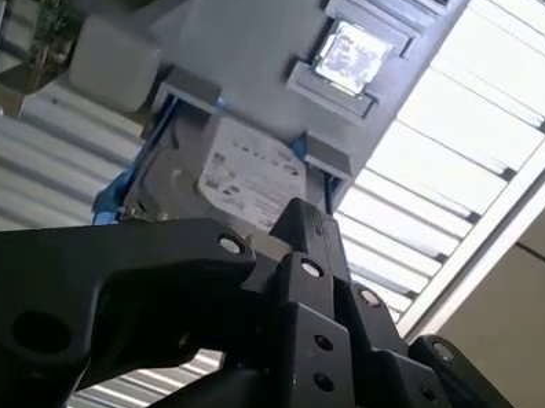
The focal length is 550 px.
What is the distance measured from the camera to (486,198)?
386mm

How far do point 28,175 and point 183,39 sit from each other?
0.15 meters

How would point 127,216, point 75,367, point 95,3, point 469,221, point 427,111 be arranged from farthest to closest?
point 469,221 > point 427,111 > point 95,3 > point 127,216 > point 75,367

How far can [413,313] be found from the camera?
1.426ft

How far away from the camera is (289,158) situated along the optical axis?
338mm

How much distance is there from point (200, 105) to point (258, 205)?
7.9 centimetres

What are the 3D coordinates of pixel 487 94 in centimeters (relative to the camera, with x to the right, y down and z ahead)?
(13.9, -7.1, 35.2)

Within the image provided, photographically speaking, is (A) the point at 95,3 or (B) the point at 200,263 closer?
(B) the point at 200,263

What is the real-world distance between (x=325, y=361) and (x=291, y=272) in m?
0.03

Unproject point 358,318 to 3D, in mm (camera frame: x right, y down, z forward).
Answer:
(18, 24, 111)

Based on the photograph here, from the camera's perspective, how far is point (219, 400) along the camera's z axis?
78 mm

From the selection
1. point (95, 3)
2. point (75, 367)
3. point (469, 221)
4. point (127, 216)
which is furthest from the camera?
point (469, 221)

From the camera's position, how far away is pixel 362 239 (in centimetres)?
40.6

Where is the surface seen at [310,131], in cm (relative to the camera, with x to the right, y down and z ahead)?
(2.5, -4.7, 35.8)

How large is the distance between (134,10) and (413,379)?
0.30 meters

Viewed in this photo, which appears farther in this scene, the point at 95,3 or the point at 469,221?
the point at 469,221

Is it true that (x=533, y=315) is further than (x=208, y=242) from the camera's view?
Yes

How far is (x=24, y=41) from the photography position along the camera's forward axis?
0.35 m

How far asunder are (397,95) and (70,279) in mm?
297

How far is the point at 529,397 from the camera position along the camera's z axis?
156.4 cm

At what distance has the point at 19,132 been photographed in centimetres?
37.5

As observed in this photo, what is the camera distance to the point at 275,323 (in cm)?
9.7

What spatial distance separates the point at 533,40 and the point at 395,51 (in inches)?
3.50
